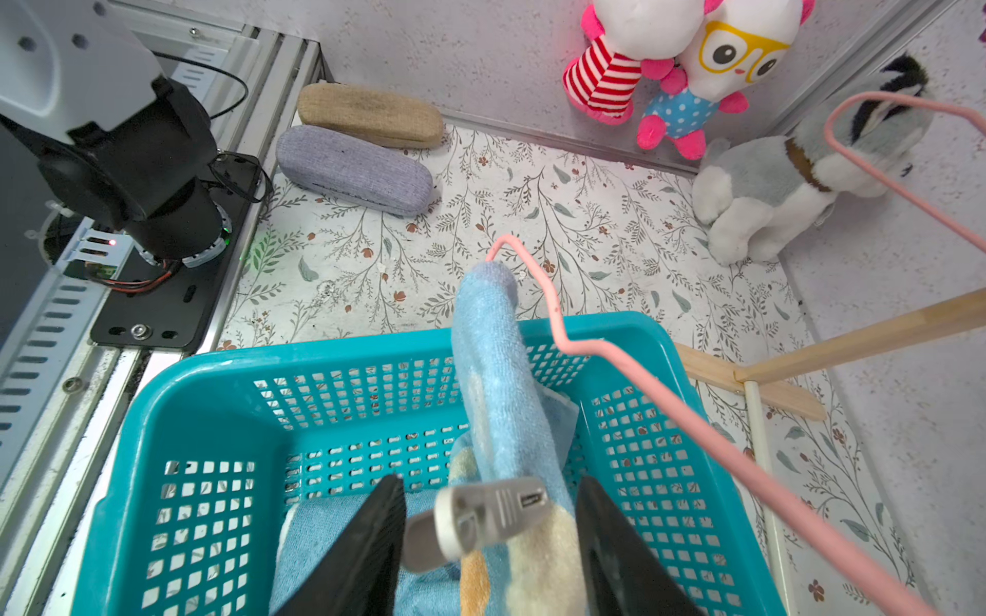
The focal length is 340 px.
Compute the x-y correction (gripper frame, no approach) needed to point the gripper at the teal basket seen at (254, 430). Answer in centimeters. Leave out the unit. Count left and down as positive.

[+16.9, +9.9]

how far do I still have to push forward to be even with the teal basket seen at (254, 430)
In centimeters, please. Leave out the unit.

11.7

